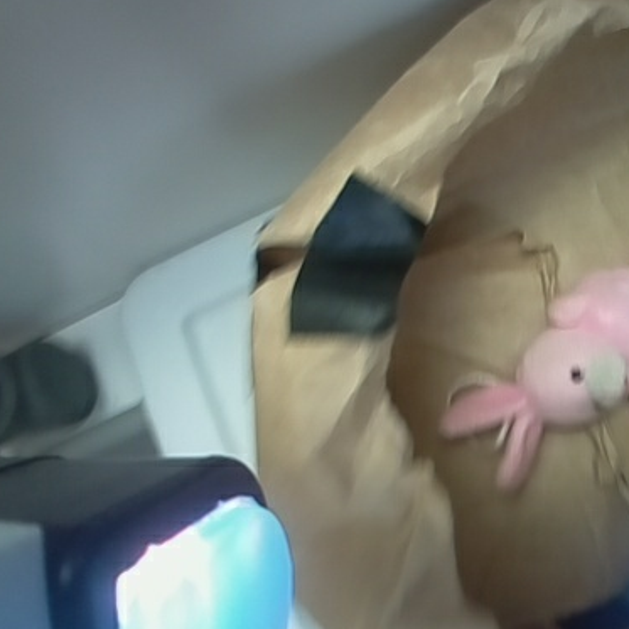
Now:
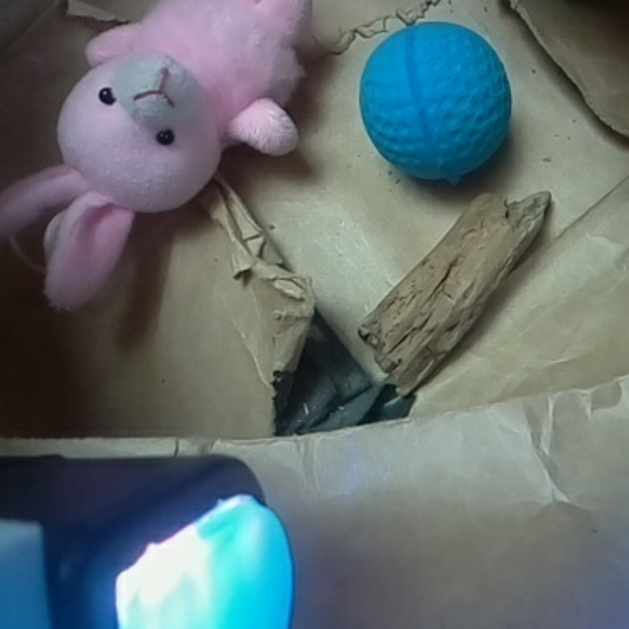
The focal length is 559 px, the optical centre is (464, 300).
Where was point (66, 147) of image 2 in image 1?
[529, 386]
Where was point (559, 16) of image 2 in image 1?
out of view
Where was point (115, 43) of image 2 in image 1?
[573, 311]
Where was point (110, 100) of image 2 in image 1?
[578, 378]
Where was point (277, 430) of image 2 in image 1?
[597, 587]
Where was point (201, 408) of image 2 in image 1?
[546, 554]
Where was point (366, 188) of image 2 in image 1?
out of view
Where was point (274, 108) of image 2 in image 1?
out of view
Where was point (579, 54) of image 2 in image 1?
out of view
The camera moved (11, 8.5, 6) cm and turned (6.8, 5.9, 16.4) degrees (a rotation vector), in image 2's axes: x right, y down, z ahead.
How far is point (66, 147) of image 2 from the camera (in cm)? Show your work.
Same point in image 1: (529, 386)
Lens distortion: too large to triangulate
Depth by eye ≈ 12.8 cm
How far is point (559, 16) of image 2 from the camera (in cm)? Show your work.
Same point in image 1: out of view, so can't triangulate
Depth by eye ≈ 17.0 cm
